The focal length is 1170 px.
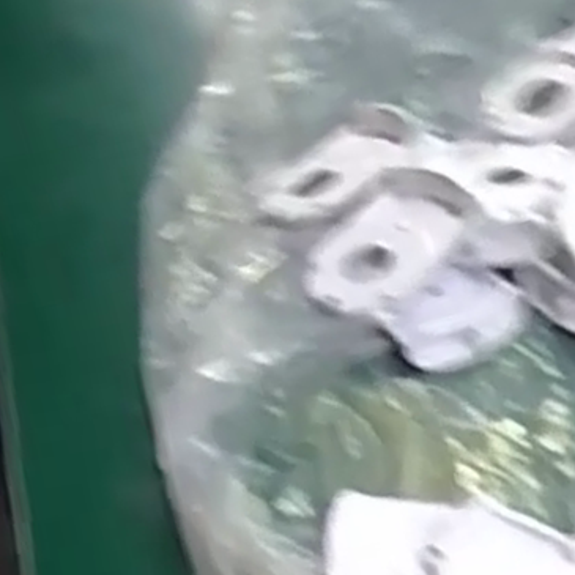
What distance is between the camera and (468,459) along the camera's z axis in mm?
493

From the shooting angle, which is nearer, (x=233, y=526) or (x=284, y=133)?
(x=233, y=526)

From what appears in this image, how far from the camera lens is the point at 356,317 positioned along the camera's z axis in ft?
1.694

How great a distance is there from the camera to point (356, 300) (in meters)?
0.520

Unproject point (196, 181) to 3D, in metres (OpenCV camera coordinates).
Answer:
(-0.046, -0.053, 0.589)

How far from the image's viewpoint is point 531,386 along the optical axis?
1.690ft

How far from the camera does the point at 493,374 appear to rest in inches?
20.54

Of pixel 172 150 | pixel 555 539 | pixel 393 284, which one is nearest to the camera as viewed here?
pixel 555 539

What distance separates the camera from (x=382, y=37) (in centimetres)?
64.2

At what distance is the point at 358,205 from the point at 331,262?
34 mm

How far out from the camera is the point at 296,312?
20.63 inches

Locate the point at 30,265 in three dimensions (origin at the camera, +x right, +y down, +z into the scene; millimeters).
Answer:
(-128, -11, 577)

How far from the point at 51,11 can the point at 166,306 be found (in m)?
0.290

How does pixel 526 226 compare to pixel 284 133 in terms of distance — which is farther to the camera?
pixel 284 133

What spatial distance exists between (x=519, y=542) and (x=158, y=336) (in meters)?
0.183

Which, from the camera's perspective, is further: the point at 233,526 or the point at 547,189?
the point at 547,189

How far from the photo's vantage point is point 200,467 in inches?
17.57

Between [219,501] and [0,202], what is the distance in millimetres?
233

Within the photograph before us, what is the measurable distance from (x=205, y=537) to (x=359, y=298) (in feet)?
0.439

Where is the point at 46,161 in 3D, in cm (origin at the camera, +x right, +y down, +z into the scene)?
(-12.7, -6.7, 61.1)

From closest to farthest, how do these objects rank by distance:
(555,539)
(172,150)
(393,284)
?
(555,539) < (393,284) < (172,150)

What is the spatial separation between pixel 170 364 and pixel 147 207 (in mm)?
81

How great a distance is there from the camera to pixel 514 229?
53.0 centimetres
